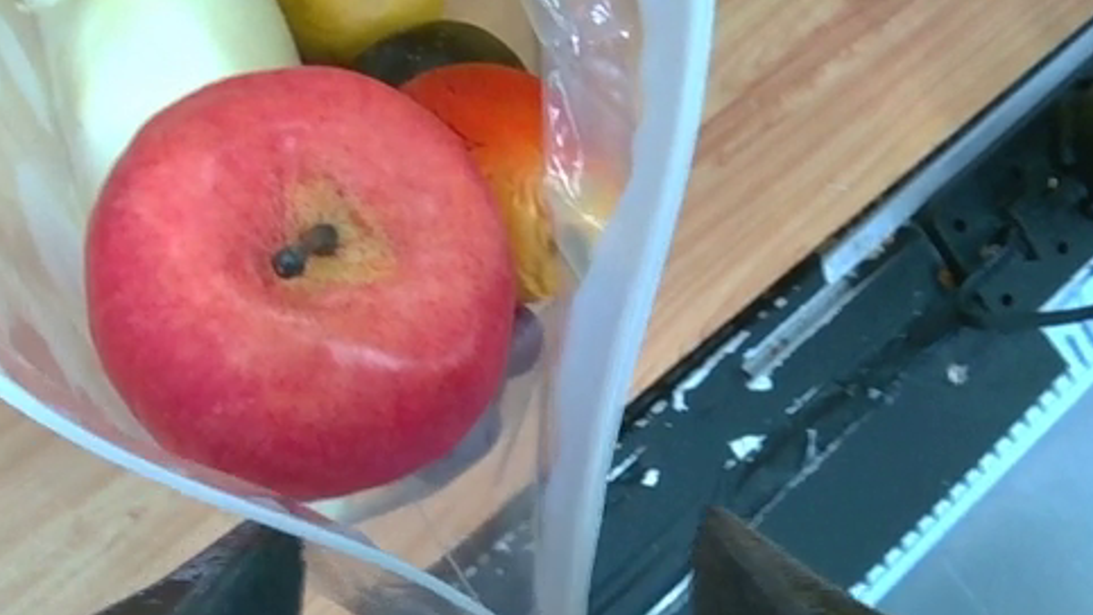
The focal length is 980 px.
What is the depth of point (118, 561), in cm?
33.3
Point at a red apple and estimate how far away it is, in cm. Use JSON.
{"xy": [299, 281], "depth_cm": 14.5}
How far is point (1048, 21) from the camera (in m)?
0.448
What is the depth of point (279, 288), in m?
0.144
